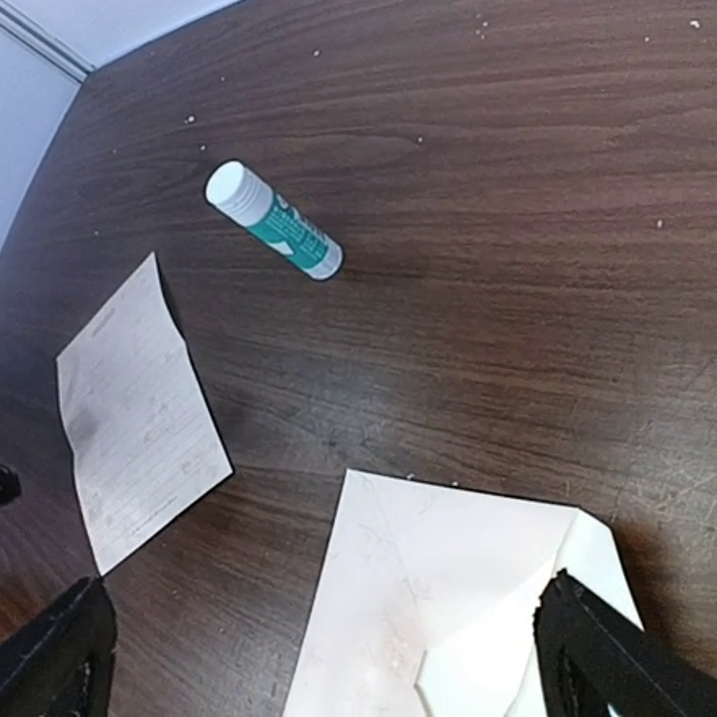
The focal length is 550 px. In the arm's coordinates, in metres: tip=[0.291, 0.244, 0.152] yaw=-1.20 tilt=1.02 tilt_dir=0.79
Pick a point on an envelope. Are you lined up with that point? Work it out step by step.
Envelope: at (436, 574)
Spot straight below the gripper: (521, 588)
Gap right in the picture ≈ -0.037 m
Gap up in the picture ≈ 0.010 m
Picture right, in the arm's axes = (cos(yaw), sin(yaw)) = (cos(-1.20), sin(-1.20)) = (0.362, -0.932)
Picture up, in the arm's axes = (-sin(yaw), cos(yaw)) = (0.932, 0.362)
Move = gap right * picture right + gap up * picture up = -0.037 * (0.362, -0.932) + 0.010 * (0.932, 0.362) = (-0.004, 0.038) m
Target = tip + move = (0.291, 0.244) + (-0.004, 0.038) = (0.287, 0.282) m
Length of the move = sqrt((-0.004)^2 + 0.038^2) = 0.038 m
Lined up (within 0.02 m)? 0.038 >= 0.02, so no
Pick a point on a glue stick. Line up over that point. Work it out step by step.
Glue stick: at (238, 192)
Spot straight below the gripper: (521, 588)
Gap right in the picture ≈ -0.077 m
Gap up in the picture ≈ 0.174 m
Picture right, in the arm's axes = (cos(yaw), sin(yaw)) = (cos(-1.20), sin(-1.20)) = (0.362, -0.932)
Picture up, in the arm's axes = (-sin(yaw), cos(yaw)) = (0.932, 0.362)
Move = gap right * picture right + gap up * picture up = -0.077 * (0.362, -0.932) + 0.174 * (0.932, 0.362) = (0.134, 0.135) m
Target = tip + move = (0.291, 0.244) + (0.134, 0.135) = (0.425, 0.379) m
Length of the move = sqrt(0.134^2 + 0.135^2) = 0.190 m
Lined up before moving (within 0.02 m)? 0.190 >= 0.02, so no
